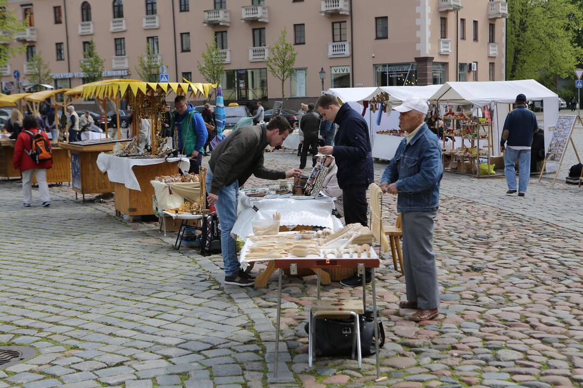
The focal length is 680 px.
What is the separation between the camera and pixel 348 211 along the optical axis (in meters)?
7.12

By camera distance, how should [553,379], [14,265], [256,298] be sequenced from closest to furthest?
[553,379] → [256,298] → [14,265]

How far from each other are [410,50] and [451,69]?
3.96 metres

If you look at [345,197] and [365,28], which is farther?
[365,28]

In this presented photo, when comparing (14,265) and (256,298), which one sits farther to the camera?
(14,265)

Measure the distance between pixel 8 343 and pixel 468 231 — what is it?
6.59 metres

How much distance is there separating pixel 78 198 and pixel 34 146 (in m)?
1.74

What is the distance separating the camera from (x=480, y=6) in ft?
166

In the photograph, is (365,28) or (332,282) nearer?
(332,282)

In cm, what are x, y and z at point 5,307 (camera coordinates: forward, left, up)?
(662, 279, -111)

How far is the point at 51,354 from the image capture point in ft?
17.2

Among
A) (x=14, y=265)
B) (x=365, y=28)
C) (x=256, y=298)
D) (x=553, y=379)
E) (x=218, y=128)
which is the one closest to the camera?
(x=553, y=379)

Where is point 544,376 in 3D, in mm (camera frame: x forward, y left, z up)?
(4527, -1686, -1218)

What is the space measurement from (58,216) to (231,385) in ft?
29.1

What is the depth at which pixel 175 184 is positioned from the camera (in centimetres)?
997

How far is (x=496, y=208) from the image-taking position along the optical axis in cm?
1205

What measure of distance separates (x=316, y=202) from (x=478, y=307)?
2.32 m

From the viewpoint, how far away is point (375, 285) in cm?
705

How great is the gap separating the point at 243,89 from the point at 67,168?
35.9m

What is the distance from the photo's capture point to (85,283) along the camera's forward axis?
24.5 feet

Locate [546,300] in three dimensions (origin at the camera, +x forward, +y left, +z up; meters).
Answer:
(6.34, -2.38, -1.00)

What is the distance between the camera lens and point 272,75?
50.1 meters

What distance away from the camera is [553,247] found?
8617 mm
